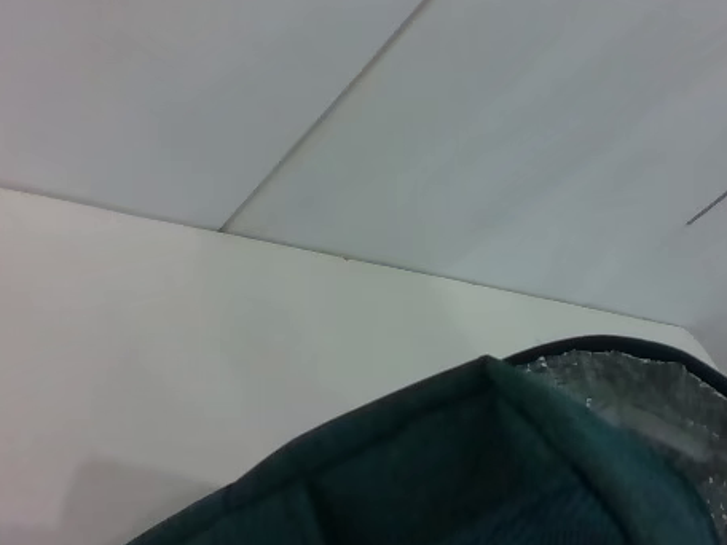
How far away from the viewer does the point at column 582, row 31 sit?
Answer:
18.7 inches
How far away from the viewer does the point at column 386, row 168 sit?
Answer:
19.6 inches
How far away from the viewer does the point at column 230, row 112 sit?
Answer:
16.5 inches
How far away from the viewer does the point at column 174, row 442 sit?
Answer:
14.8 inches
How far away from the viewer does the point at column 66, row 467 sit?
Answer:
13.2 inches
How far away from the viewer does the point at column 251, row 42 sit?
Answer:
15.4 inches
